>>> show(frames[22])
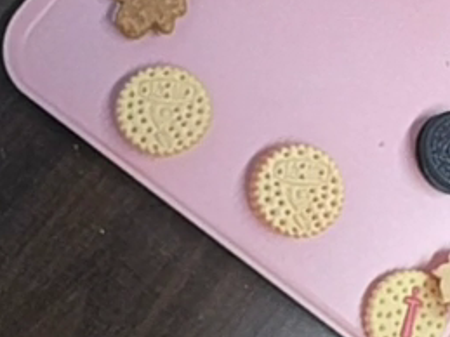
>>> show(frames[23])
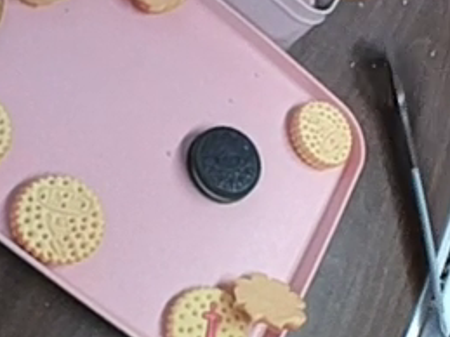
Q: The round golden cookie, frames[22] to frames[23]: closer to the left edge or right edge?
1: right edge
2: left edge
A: 2: left edge
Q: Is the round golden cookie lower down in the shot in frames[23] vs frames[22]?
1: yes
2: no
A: 1: yes
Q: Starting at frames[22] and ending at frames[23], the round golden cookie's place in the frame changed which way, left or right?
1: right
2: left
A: 2: left
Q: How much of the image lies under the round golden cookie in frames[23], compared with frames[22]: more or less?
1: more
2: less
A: 2: less
